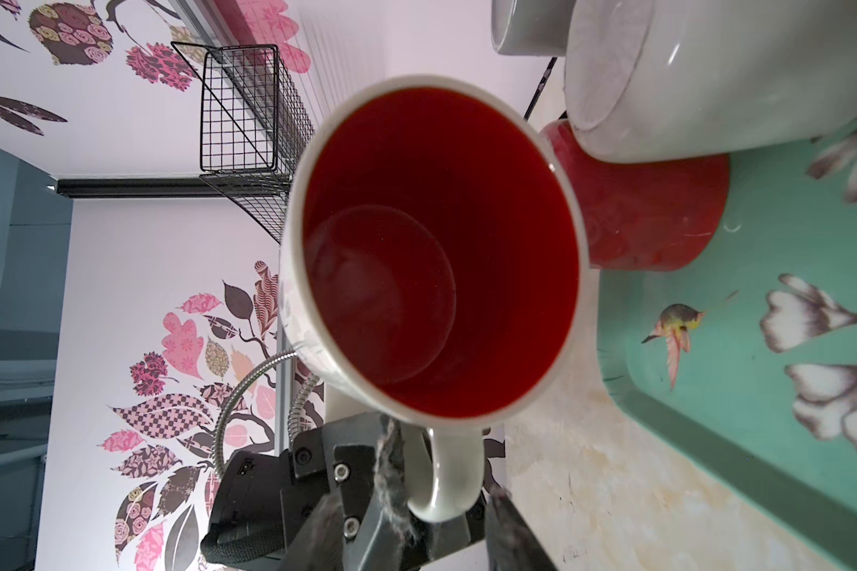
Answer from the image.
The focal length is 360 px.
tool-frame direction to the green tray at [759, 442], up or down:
Down.
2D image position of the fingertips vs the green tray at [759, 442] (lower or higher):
Lower.
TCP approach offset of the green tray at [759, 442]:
2.7 in.
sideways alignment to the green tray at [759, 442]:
Right by 6.6 in.
